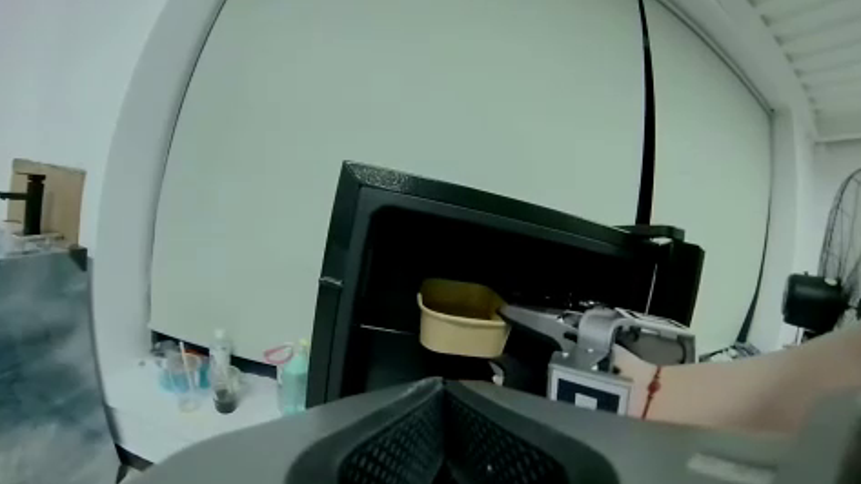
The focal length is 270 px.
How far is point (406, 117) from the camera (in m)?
0.803
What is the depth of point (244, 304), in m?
0.753
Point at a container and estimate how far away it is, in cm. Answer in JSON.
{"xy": [463, 322], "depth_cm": 29.4}
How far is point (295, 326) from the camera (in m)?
0.781
